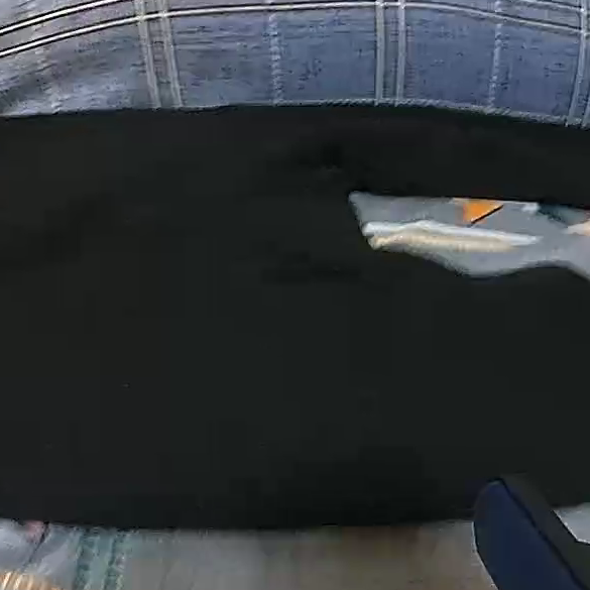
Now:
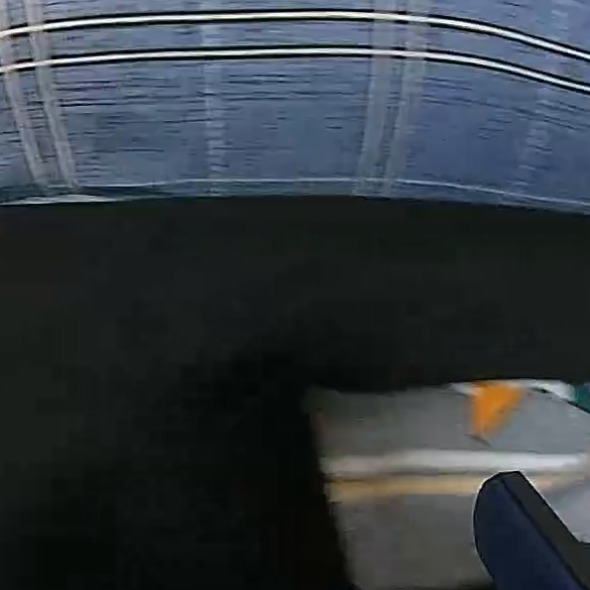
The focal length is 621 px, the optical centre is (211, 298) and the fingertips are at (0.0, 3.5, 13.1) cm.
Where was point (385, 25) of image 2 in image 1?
out of view
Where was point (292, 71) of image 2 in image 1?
[325, 18]
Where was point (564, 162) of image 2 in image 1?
[523, 78]
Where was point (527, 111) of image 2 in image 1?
[489, 41]
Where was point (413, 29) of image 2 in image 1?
out of view
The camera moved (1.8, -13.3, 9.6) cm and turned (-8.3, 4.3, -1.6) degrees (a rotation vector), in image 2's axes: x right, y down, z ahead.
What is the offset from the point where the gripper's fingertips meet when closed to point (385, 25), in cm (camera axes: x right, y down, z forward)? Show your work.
Match in image 1: out of view, so can't triangulate
Estimated depth ≈ 22.5 cm
Right of the camera ≈ 7.0 cm
Down from the camera ≈ -11.0 cm
Offset = (right, down, depth) − fingertips = (7.0, -11.0, 22.5) − (0.0, 3.5, 13.1) = (7.0, -14.5, 9.4) cm
Between the fingers? no
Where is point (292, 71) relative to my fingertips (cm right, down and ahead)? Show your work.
Match in image 1: (325, 18)
Lens distortion: too large to triangulate
Estimated depth ≈ 23.7 cm
Right of the camera ≈ 3.3 cm
Down from the camera ≈ -9.2 cm
Offset = (right, down, depth) − fingertips = (3.3, -9.2, 23.7) − (0.0, 3.5, 13.1) = (3.3, -12.7, 10.6) cm
Between the fingers? no
